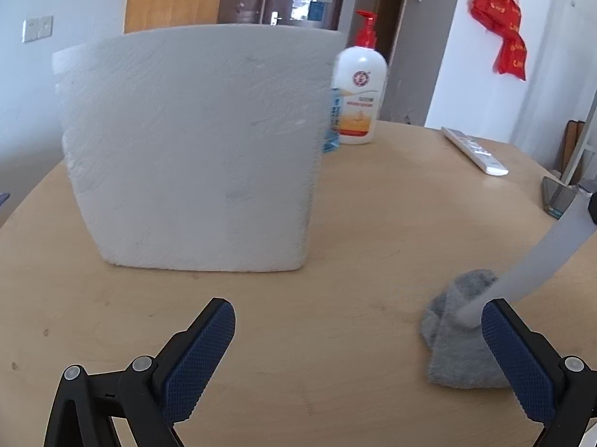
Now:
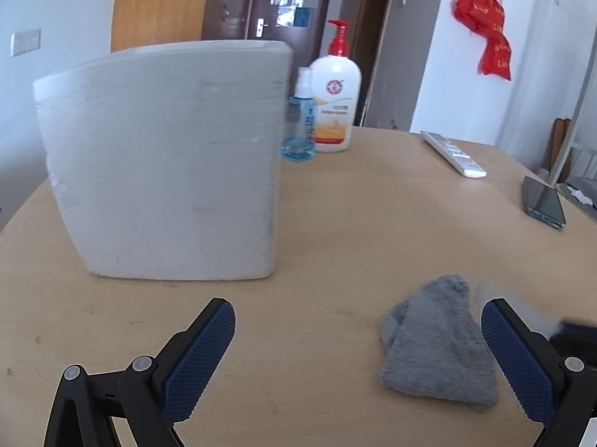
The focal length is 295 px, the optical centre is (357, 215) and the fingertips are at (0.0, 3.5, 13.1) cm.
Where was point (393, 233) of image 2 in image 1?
[422, 227]
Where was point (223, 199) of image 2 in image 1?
[260, 185]
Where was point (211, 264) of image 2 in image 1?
[240, 254]
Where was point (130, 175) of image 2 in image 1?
[157, 157]
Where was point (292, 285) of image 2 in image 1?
[325, 277]
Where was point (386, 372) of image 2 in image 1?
[434, 368]
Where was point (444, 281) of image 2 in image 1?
[476, 275]
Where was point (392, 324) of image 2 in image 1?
[432, 318]
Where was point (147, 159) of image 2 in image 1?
[176, 139]
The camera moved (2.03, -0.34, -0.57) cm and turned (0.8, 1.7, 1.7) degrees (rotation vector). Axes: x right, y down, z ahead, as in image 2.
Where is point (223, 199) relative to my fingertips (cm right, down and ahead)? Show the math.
In image 1: (260, 185)
Lens distortion: too large to triangulate
Depth by eye: about 16.4 cm
Right of the camera: about -8.0 cm
Down from the camera: about -0.9 cm
From the fingertips = (right, down, depth) - fingertips = (-8.0, -0.9, 16.4) - (0.0, 3.5, 13.1) = (-8.0, -4.4, 3.3) cm
Is that point where the fingertips would close? no
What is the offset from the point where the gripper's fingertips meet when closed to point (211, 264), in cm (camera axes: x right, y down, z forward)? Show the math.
In image 1: (240, 254)
Lens distortion: too large to triangulate
Depth by eye: about 18.9 cm
Right of the camera: about -10.4 cm
Down from the camera: about 3.5 cm
From the fingertips = (right, down, depth) - fingertips = (-10.4, 3.5, 18.9) - (0.0, 3.5, 13.1) = (-10.4, 0.0, 5.8) cm
Is that point where the fingertips would close? no
